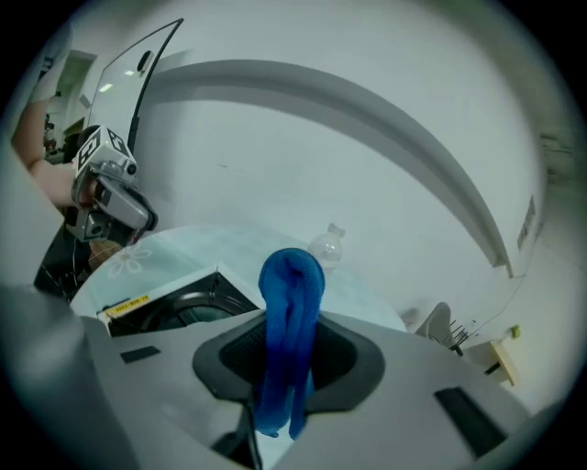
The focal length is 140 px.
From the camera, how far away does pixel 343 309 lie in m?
0.40

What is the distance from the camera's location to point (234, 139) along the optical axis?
0.57 meters

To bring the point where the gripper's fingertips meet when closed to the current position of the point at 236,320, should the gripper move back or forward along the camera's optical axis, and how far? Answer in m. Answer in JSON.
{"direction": "back", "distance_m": 0.029}

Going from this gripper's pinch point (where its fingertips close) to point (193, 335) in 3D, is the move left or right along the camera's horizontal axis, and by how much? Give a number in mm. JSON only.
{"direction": "left", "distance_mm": 41}

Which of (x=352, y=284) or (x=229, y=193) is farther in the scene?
(x=229, y=193)

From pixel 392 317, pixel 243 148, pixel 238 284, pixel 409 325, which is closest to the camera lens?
pixel 238 284

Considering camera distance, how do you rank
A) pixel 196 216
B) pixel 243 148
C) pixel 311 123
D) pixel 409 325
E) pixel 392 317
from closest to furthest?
pixel 392 317 → pixel 311 123 → pixel 243 148 → pixel 196 216 → pixel 409 325

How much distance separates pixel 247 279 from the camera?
0.38 metres

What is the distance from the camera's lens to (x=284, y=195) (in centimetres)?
66.8

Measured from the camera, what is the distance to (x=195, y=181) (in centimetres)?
67.4

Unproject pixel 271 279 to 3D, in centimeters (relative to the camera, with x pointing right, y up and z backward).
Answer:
(-1.5, -2.9, -9.7)

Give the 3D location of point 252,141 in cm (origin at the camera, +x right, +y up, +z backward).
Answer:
(-19.6, 47.1, -57.7)

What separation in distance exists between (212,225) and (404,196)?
3.151 ft

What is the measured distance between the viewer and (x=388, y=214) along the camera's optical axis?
25.29 inches

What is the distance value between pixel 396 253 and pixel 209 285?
0.92 m

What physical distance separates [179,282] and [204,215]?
68.0cm

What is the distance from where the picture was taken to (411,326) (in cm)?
93.2

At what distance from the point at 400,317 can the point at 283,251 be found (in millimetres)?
1421

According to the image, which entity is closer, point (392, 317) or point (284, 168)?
point (392, 317)

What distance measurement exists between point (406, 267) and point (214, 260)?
3.460 ft

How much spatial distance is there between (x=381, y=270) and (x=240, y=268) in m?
0.81

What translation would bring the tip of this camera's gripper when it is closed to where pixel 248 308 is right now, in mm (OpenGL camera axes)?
(-68, -63, -105)

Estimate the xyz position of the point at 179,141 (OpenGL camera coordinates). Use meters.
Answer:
(-0.675, 0.577, -0.581)

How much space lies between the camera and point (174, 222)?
79.1 centimetres

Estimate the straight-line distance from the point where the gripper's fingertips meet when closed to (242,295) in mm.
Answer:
160

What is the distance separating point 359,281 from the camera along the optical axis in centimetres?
59.0

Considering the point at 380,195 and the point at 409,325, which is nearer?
the point at 380,195
